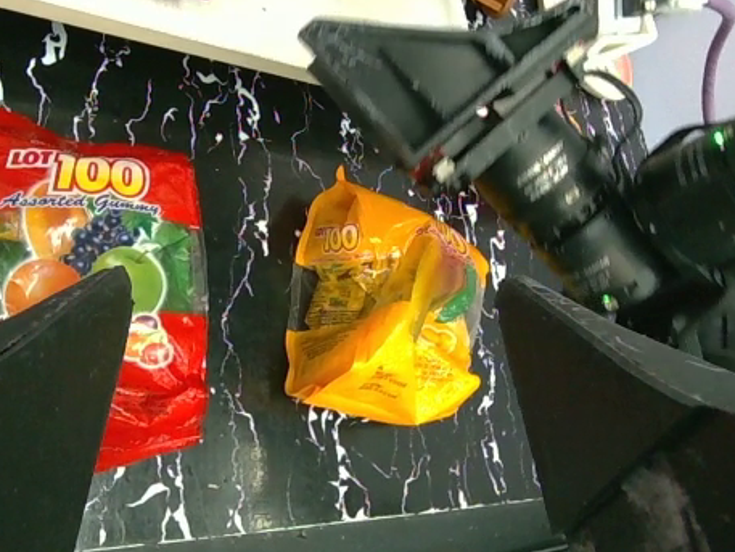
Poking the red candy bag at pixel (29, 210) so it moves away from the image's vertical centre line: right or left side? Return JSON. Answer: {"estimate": "right"}
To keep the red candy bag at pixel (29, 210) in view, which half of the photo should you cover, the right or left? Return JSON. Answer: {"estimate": "right"}
